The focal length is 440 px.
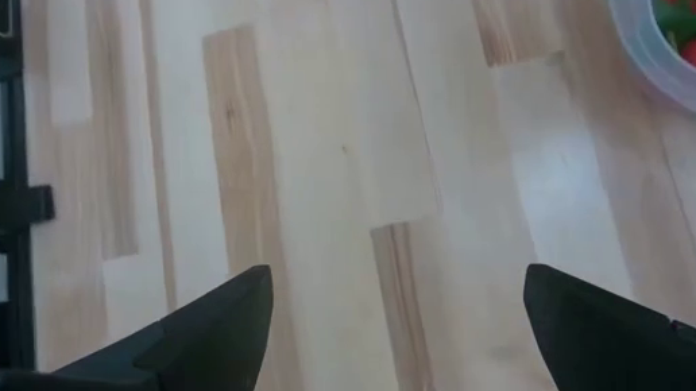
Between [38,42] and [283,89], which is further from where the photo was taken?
[38,42]

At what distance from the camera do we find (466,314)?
0.240m

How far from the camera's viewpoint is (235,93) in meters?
0.291

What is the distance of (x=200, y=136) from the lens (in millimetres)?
291

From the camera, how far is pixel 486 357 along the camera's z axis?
234 millimetres

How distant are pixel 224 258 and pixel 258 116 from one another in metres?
0.092

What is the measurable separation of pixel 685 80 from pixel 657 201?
69 millimetres

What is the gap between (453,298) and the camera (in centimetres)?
24.2

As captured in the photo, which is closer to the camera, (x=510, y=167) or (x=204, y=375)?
(x=204, y=375)

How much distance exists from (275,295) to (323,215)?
5.6cm

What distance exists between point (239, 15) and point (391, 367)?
24.6 cm

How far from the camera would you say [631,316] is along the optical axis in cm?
7.3

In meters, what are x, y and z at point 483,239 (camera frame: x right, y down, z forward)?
(0.076, 0.025, 0.244)

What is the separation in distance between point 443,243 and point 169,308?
0.174 m

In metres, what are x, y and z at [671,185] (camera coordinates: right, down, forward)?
(0.174, -0.005, 0.229)

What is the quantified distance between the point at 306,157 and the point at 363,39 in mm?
83

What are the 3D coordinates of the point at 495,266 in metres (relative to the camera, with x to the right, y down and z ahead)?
(0.082, 0.039, 0.241)

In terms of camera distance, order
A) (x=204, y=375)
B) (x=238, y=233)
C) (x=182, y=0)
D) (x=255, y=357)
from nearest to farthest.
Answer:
(x=204, y=375), (x=255, y=357), (x=238, y=233), (x=182, y=0)

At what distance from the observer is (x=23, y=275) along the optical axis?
0.300m

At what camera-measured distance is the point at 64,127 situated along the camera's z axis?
31.3 cm

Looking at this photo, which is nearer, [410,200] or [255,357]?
[255,357]

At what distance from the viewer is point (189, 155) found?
0.951 ft

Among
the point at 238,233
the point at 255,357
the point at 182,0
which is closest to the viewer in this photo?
the point at 255,357
